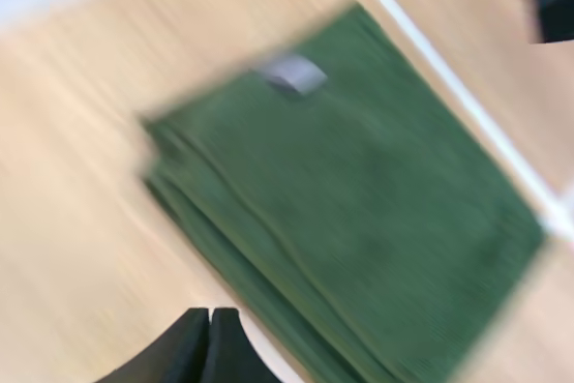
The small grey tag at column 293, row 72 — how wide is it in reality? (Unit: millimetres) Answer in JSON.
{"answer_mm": 37}
